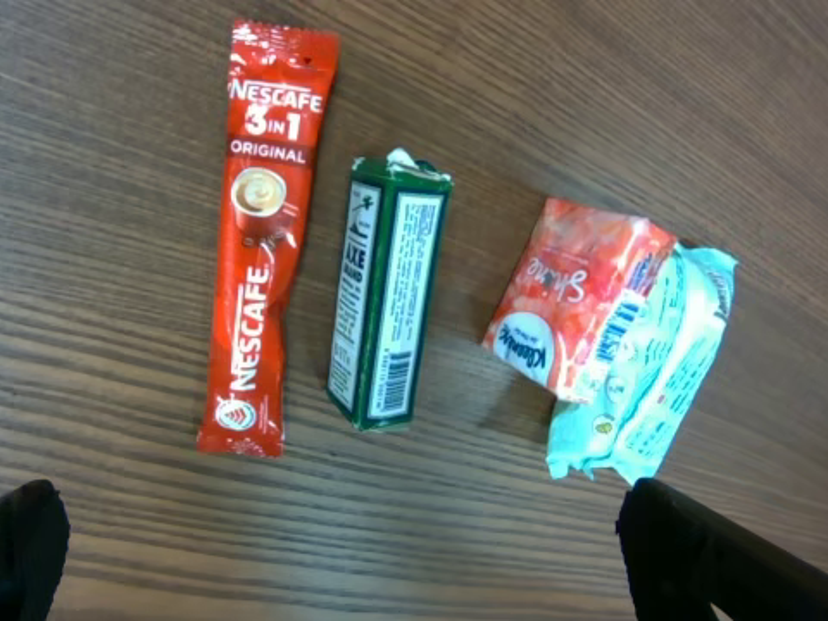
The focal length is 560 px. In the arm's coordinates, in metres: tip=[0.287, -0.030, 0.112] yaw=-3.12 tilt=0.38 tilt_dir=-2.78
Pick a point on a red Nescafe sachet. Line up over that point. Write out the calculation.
Red Nescafe sachet: pixel (263, 259)
Spot straight below the gripper: (228, 306)
Error right in the image ≈ 0.012 m
Error up in the image ≈ 0.016 m
Image right, in the arm's axes = (cos(yaw), sin(yaw)) = (cos(-3.12), sin(-3.12)) = (-1.000, -0.022)
Image up, in the arm's axes = (-sin(yaw), cos(yaw)) = (0.022, -1.000)
Move = error right × image right + error up × image up = 0.012 × (-1.000, -0.022) + 0.016 × (0.022, -1.000) = (-0.012, -0.016) m
Target = tip + move = (0.287, -0.030) + (-0.012, -0.016) = (0.275, -0.046) m
Length of the move = √((-0.012)² + (-0.016)²) = 0.02000 m
Lined up before moving (within 0.02 m)? 0.02000 ≥ 0.02, so no
